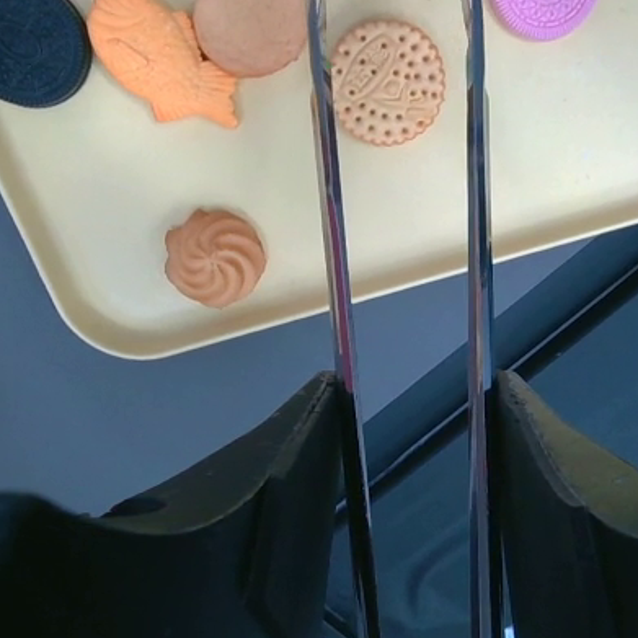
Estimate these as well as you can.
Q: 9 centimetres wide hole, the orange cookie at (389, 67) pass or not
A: Yep
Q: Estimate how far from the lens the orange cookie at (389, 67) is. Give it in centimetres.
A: Around 24.9 centimetres.
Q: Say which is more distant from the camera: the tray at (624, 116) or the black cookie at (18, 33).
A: The tray is farther.
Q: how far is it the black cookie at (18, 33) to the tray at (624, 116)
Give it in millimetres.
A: ~241 millimetres
